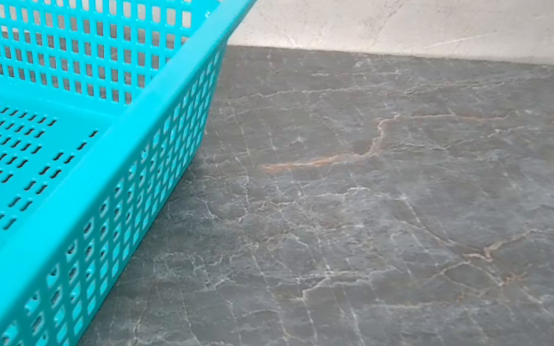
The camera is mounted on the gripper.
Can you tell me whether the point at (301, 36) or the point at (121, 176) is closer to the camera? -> the point at (121, 176)
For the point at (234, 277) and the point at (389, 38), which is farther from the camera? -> the point at (389, 38)
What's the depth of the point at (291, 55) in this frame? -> approx. 404 mm
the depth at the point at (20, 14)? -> approx. 279 mm
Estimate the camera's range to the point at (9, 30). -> approx. 285 mm
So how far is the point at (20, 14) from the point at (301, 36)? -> approx. 252 mm
